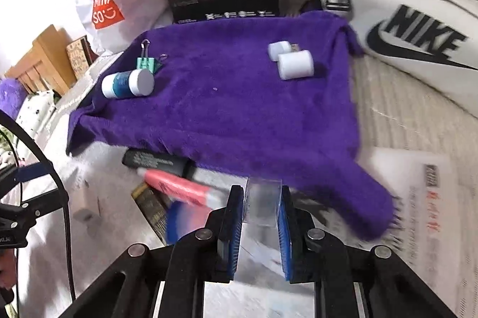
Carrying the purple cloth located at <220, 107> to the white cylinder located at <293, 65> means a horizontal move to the right in the frame.
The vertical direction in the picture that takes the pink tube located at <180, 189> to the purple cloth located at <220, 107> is up.
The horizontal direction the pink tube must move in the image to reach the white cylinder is right.
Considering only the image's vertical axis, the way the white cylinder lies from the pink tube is up.
